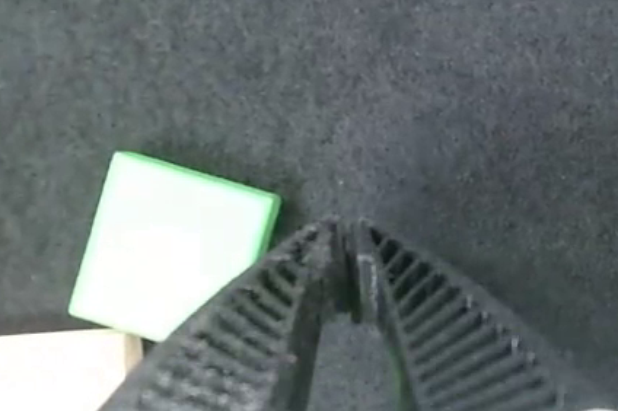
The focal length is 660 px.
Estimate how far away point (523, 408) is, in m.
0.084
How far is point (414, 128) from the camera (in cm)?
14.2
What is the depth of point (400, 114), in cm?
14.2
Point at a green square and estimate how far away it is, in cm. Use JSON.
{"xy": [175, 239], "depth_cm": 13.7}
